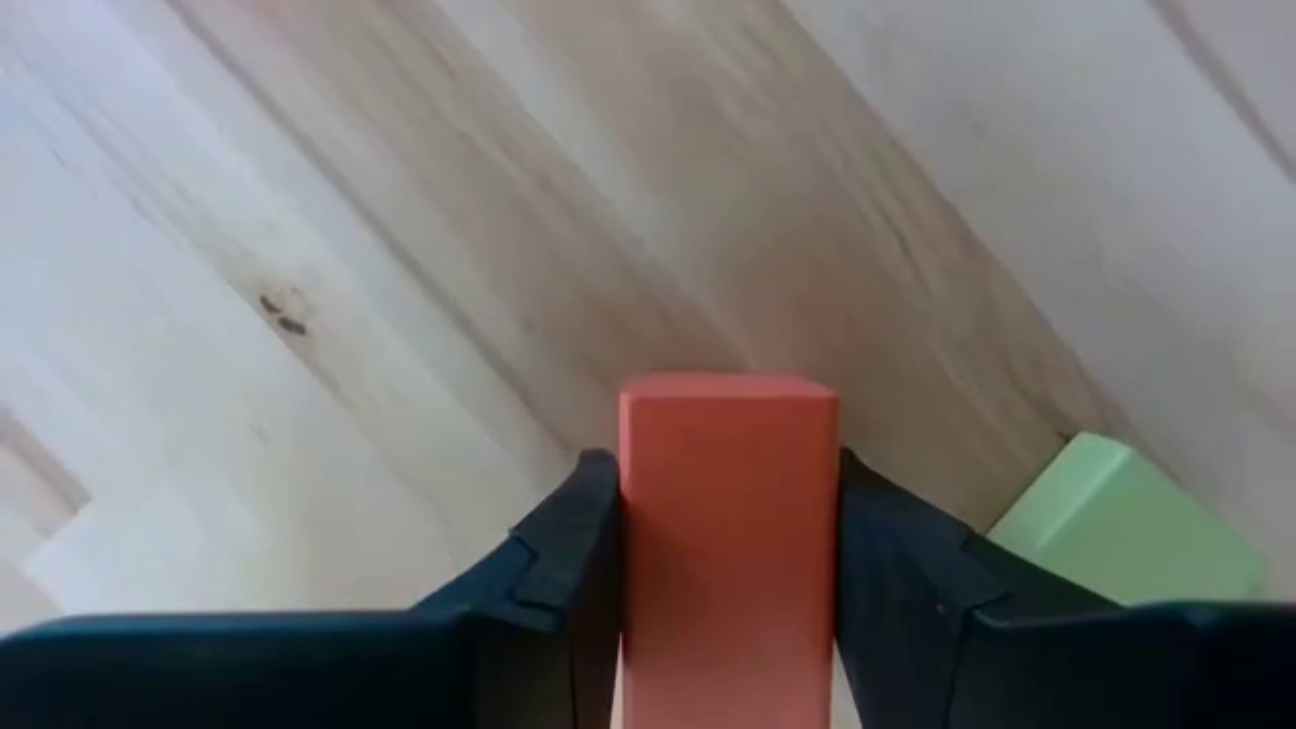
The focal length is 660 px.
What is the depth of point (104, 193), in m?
0.117
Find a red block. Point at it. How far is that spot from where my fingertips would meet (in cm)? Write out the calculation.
Where the fingertips would meet: pixel (714, 485), depth: about 11.0 cm
Red block: pixel (723, 529), depth: about 8.8 cm
Forward = object depth - fingertip depth = 8.8 - 11.0 = -2.2 cm
Right of the fingertips: about -0.1 cm
Down from the fingertips: about 0.2 cm
Distance = sqrt(forward^2 + right^2 + down^2) = sqrt((-2.2)^2 + (-0.1)^2 + 0.2^2) = 2.2 cm
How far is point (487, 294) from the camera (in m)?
0.116
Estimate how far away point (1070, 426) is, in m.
0.113
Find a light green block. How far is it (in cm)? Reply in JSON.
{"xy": [1106, 521], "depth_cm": 10.0}
